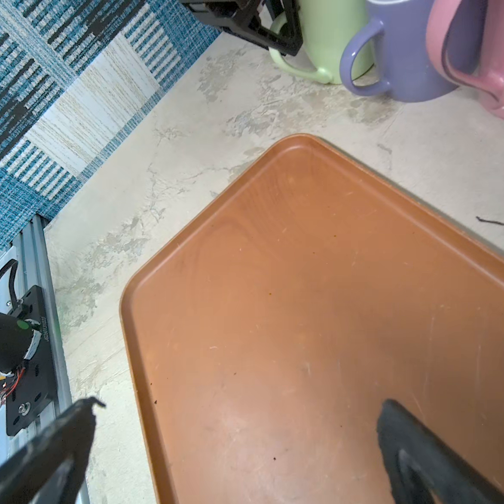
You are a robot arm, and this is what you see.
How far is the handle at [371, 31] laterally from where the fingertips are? It comes to 10.7cm right.
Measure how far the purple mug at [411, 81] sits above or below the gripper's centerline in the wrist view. It's 9.9cm up.
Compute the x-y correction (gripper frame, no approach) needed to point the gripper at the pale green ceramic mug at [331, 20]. The gripper should go 9.1cm right and 14.7cm up.
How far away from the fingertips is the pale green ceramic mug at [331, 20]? Approximately 31.4cm.
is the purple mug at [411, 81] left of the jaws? no
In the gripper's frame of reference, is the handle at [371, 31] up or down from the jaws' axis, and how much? Move 13.1cm up.
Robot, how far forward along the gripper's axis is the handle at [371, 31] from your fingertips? Around 20.8cm forward.
